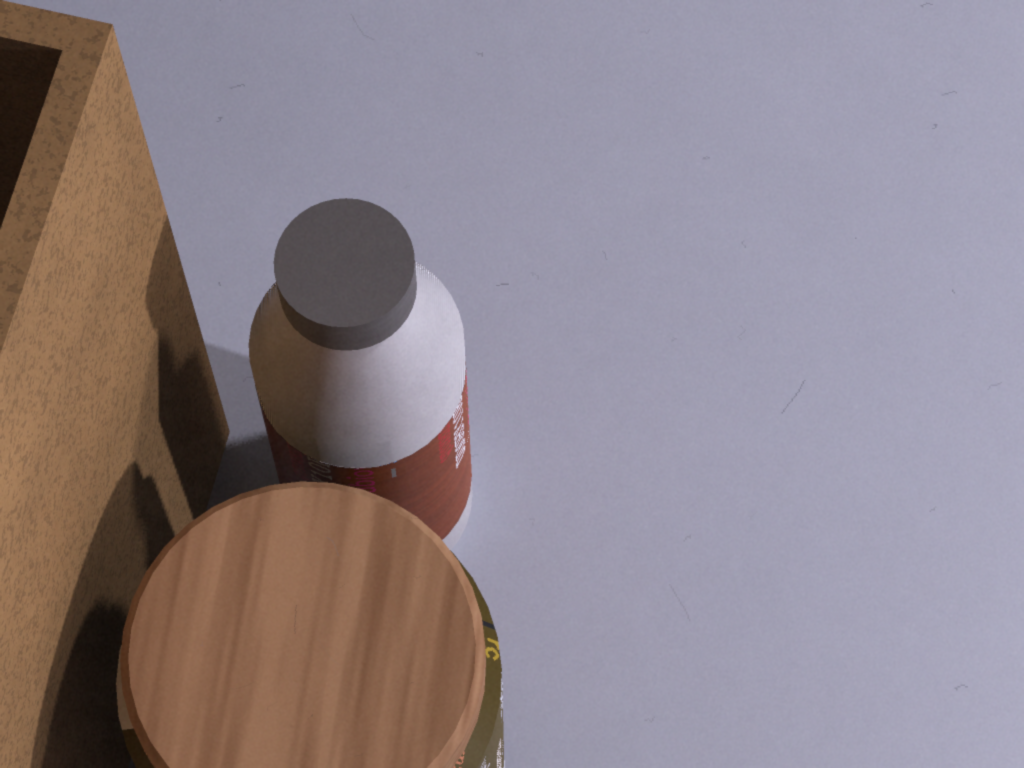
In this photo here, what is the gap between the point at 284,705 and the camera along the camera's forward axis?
56.2 centimetres

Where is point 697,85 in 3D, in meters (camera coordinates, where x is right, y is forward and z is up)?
(0.052, 0.752, 0.084)

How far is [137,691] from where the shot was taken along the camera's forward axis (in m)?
0.56

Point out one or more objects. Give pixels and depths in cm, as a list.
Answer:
- bottle (364, 365): 58.3 cm

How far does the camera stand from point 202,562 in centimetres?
57.4

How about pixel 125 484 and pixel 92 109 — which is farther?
pixel 125 484

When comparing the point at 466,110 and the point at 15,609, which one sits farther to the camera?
the point at 466,110

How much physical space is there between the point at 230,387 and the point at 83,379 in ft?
0.56

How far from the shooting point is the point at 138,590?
1.881 feet

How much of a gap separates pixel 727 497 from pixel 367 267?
17.3 centimetres

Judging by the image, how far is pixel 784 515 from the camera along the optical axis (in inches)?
27.74

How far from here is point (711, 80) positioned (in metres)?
0.75

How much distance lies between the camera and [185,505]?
0.68 meters

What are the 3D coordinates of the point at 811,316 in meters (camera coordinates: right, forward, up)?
(0.081, 0.726, 0.018)

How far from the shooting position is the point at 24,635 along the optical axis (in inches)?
21.52

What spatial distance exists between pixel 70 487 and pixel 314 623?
0.194 ft

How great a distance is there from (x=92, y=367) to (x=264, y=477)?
16.0 centimetres

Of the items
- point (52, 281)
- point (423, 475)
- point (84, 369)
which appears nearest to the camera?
point (52, 281)
